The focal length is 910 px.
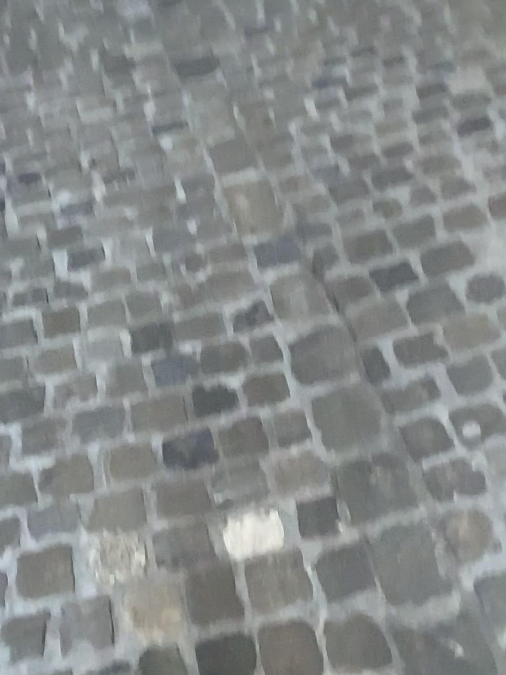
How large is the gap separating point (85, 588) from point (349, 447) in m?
0.48

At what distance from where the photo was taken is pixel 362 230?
194 cm

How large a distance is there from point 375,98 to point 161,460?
1.20m

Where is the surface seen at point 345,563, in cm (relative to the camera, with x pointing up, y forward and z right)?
(-34, 139, 14)

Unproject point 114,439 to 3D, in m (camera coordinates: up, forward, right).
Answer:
(-0.18, 1.62, -0.24)

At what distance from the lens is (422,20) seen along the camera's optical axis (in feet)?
8.37

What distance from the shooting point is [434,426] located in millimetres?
1534

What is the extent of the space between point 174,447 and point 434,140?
102 cm

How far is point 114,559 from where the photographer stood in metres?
1.44

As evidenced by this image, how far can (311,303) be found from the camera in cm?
181

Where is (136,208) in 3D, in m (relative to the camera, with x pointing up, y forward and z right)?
(0.31, 2.15, -0.28)

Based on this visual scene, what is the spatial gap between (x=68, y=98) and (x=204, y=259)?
0.97 metres

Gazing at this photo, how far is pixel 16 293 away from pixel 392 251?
81 centimetres

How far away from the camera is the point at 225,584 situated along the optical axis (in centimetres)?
139

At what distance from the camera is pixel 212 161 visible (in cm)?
225

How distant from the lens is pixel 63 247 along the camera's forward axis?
81.7 inches

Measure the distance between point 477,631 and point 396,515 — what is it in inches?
8.5

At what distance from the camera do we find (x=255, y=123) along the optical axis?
7.70ft
